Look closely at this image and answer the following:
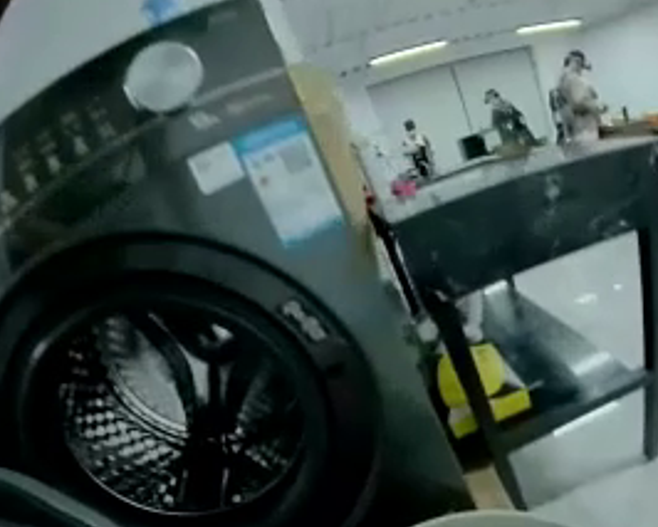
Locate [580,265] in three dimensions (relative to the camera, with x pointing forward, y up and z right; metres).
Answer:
(2.106, 0.085, 1.581)

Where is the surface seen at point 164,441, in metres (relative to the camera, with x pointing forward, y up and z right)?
(0.775, -0.354, -0.382)

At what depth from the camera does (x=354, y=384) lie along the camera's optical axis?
415 mm

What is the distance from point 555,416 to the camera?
0.65m

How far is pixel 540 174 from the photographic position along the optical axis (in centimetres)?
51.9

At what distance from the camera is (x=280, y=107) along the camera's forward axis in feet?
1.21

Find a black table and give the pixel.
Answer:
[555,218]

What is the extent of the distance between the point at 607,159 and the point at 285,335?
543 mm

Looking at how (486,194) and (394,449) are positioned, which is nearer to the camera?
(394,449)

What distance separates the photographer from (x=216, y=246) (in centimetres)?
36.9

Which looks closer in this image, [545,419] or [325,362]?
[325,362]

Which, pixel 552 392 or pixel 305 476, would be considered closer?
pixel 305 476

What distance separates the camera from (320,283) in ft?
1.27

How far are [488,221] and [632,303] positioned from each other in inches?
62.65

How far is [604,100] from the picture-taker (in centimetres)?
405.3

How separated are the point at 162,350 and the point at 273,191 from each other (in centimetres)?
58.2

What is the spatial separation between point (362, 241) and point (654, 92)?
5770 mm

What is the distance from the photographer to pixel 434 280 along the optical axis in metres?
0.56
